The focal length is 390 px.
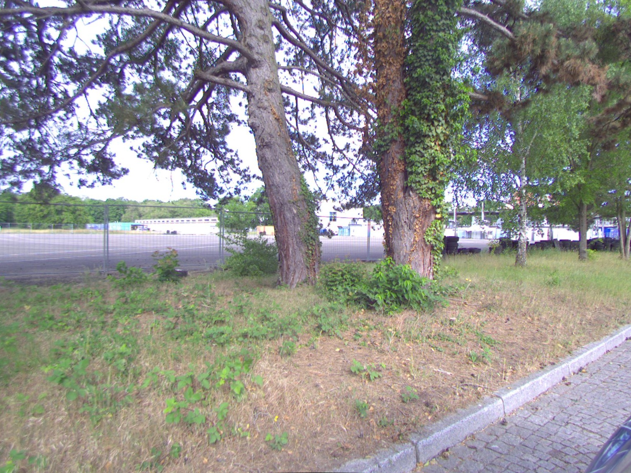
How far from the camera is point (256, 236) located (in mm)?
12176

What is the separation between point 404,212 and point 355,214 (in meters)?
7.88

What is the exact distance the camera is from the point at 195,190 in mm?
14767

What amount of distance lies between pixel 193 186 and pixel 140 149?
7.34ft

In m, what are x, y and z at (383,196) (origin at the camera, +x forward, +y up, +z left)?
(6.57, 0.66, -1.14)

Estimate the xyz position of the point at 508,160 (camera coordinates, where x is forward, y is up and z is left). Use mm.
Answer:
(15588, 2946, -7744)

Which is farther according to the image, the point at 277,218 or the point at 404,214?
the point at 277,218

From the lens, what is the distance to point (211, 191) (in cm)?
1337

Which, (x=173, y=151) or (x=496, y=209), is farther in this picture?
(x=496, y=209)

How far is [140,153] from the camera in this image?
14.3 meters

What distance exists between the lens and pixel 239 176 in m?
13.5

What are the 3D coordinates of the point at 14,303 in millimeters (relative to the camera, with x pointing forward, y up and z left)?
(5904, -967, 4502)

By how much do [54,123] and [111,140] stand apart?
1523mm

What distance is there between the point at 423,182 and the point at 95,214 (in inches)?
358

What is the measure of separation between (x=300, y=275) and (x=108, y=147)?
25.3 feet

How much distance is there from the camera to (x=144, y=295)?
659 centimetres

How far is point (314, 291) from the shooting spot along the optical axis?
261 inches

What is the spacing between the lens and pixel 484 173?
46.9 feet

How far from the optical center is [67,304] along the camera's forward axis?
5.09 metres

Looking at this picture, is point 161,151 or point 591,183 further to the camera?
point 591,183

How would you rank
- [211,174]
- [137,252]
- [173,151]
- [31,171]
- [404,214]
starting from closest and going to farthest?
1. [404,214]
2. [31,171]
3. [173,151]
4. [211,174]
5. [137,252]

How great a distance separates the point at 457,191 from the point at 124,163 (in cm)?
1180

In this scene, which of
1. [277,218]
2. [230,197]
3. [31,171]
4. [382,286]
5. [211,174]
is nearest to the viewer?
[382,286]
